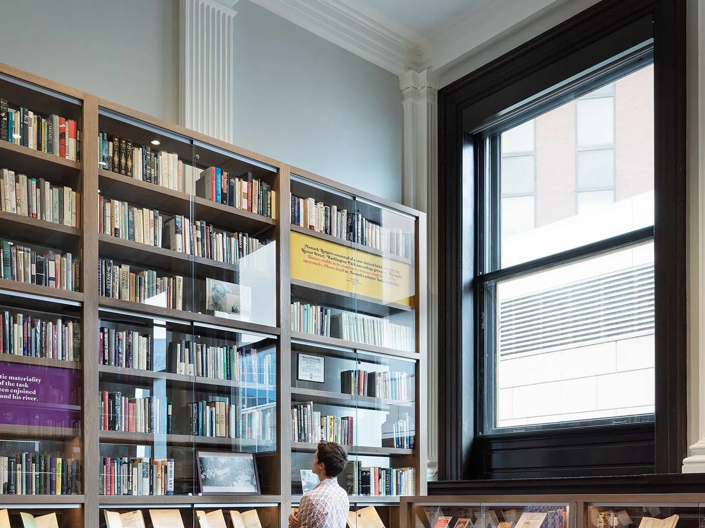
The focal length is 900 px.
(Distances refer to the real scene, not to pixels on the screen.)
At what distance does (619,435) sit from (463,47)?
10.0ft

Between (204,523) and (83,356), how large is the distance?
111cm

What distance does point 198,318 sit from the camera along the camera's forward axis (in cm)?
484

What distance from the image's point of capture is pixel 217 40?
5742 millimetres

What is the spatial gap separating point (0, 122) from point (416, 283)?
2901mm

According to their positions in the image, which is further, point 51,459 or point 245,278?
point 245,278

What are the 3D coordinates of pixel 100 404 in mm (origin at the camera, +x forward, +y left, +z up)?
(4362, 1212, -675)

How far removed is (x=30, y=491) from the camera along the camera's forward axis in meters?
4.08

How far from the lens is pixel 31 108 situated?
4408 millimetres

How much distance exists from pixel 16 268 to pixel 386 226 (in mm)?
2557

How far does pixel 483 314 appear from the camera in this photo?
6.48m

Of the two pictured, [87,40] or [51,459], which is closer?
[51,459]

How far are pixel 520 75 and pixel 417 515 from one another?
3.11 metres

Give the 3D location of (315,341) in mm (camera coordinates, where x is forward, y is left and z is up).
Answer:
(5396, 220, -467)

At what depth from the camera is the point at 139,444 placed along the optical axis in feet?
14.8

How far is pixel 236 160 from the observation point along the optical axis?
5.21m

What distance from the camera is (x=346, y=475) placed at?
542 cm

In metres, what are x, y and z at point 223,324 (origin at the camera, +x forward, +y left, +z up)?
(4.95, 0.70, -0.33)

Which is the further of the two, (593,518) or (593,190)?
(593,190)

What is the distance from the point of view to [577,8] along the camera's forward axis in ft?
19.5

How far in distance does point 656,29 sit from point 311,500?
338 cm
